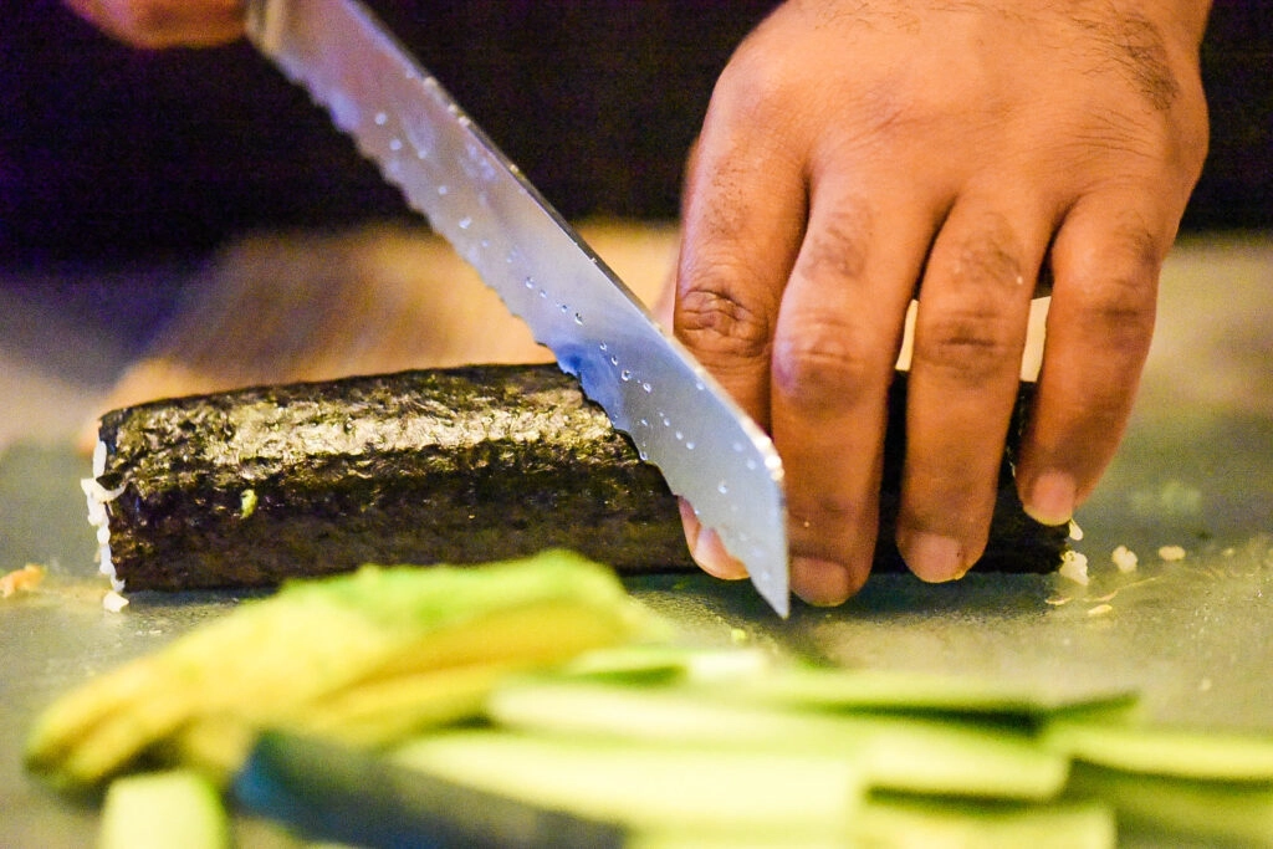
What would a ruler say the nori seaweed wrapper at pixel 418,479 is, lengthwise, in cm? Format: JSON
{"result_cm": 18.5}
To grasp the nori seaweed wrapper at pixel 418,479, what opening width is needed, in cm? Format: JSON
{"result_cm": 3.7}
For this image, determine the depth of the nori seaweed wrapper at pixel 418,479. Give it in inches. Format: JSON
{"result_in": 11.4}
